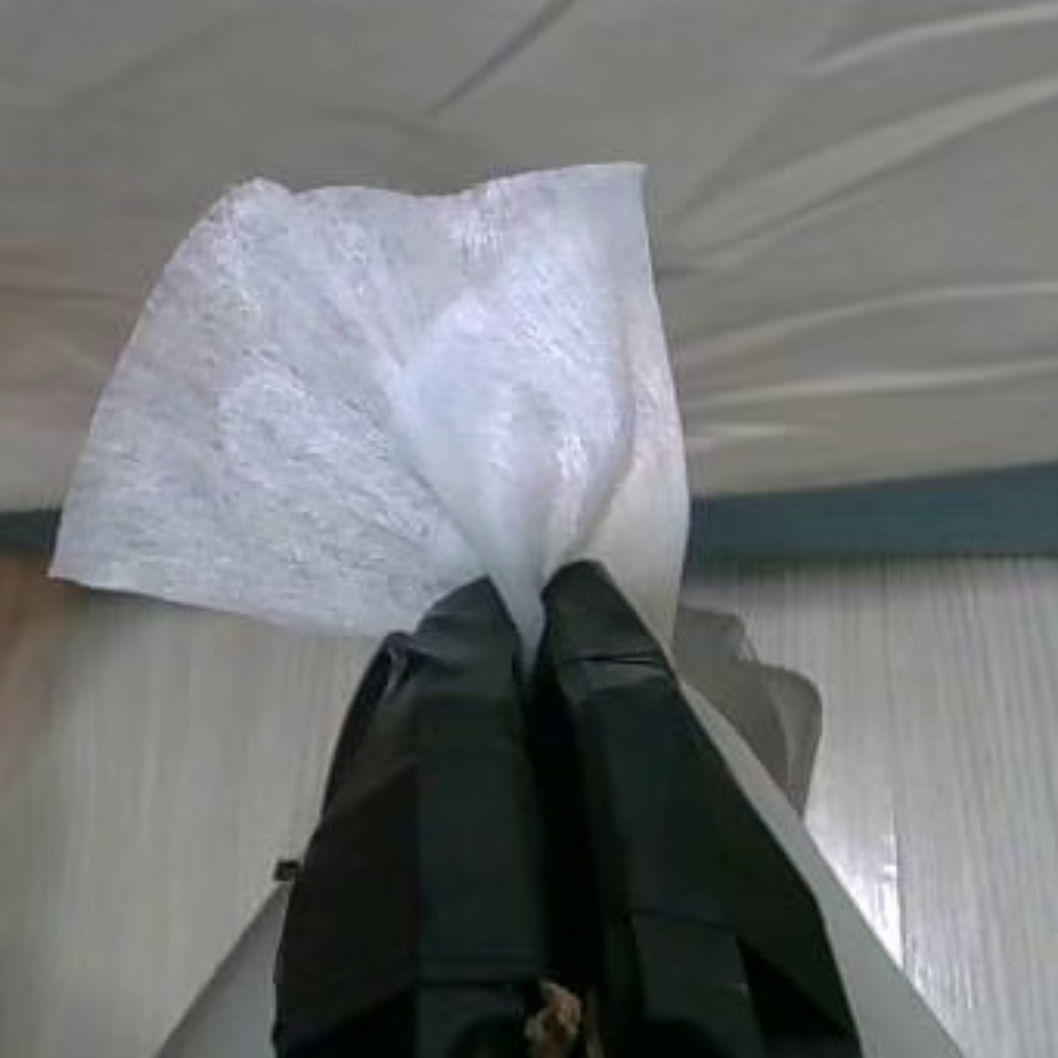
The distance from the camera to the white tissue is 113 mm.
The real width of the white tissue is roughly 57 mm.
